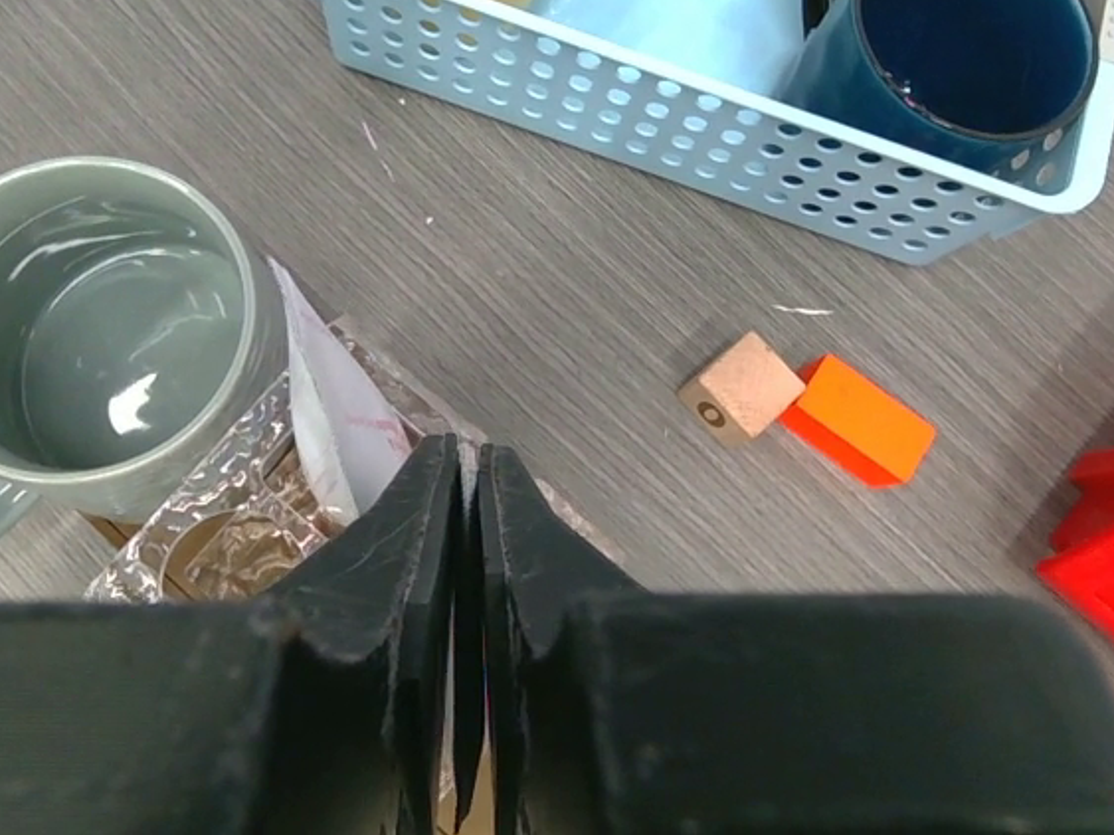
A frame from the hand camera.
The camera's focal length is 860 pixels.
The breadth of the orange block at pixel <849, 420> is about 33 mm.
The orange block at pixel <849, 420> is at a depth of 320 mm.
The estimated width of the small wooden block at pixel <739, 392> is 38 mm.
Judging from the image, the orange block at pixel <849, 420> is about 50 mm long.
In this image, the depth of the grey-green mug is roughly 302 mm.
